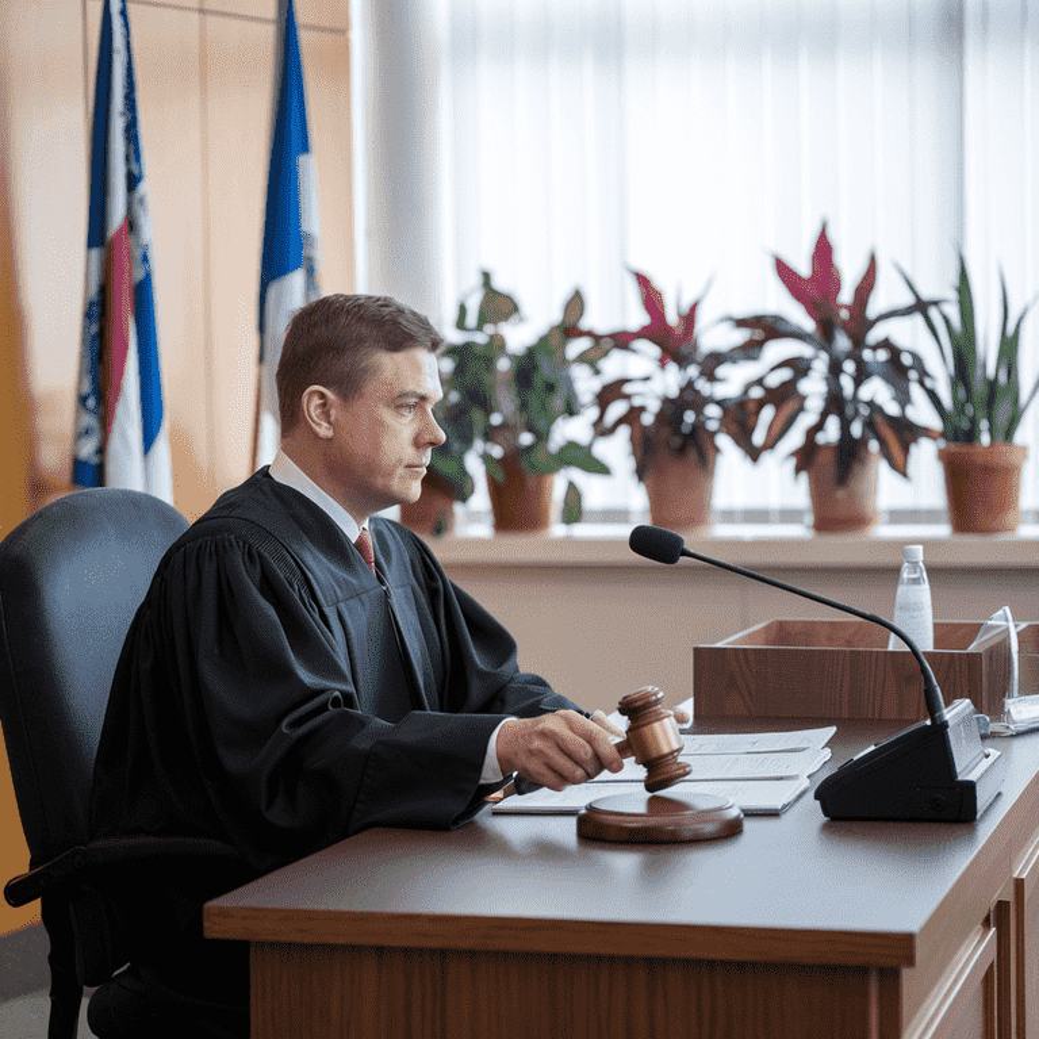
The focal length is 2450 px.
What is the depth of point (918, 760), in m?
2.368
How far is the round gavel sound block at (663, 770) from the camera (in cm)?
235.1
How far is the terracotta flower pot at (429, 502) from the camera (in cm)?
504.2
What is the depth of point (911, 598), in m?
3.043
